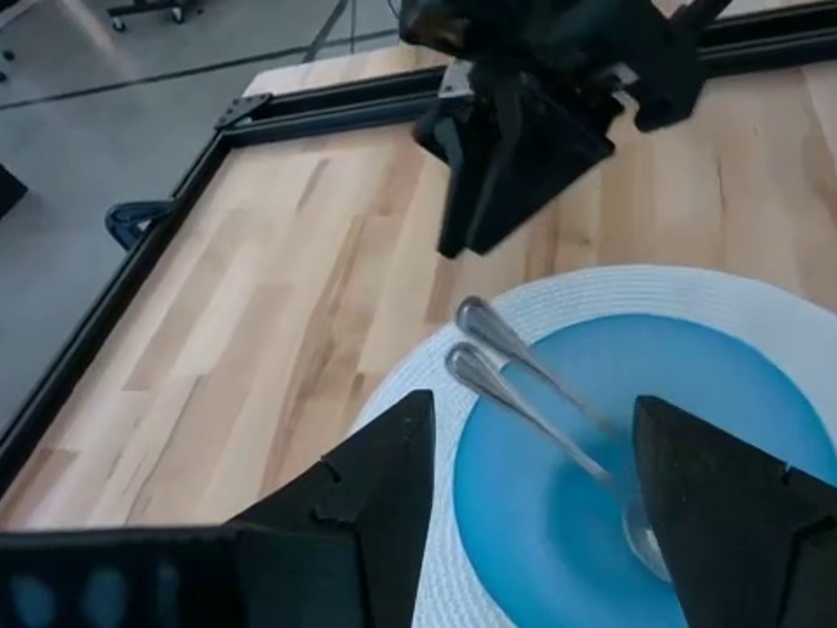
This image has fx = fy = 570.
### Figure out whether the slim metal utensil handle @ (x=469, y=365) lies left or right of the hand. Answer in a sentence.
The lateral correction needed for the slim metal utensil handle @ (x=469, y=365) is to the left.

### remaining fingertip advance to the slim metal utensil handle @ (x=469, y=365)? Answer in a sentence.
To be level with the slim metal utensil handle @ (x=469, y=365), the gripper must still advance 18.1 cm.

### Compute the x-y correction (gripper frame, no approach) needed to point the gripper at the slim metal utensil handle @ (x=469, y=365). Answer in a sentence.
The alignment correction needed for the slim metal utensil handle @ (x=469, y=365) in the gripper frame is 2.0 cm left and 7.1 cm down.

